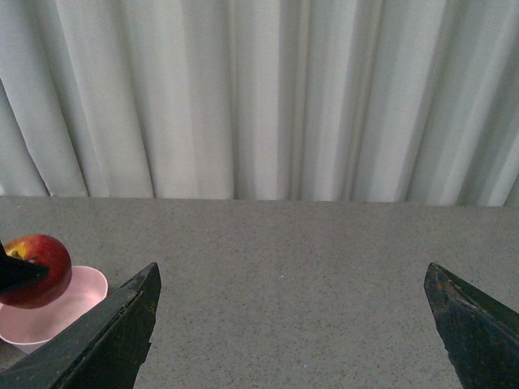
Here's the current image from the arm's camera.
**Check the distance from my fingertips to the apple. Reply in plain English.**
Measured at the fingertips, my distance to the apple is 31.2 cm.

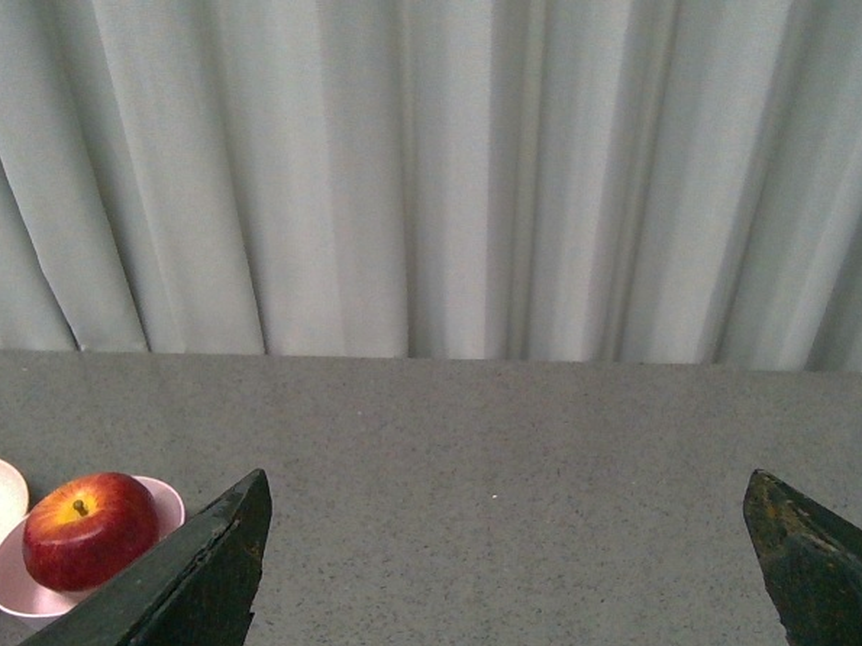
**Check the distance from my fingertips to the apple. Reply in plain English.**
Measured at the fingertips, my distance to the apple is 37.8 cm.

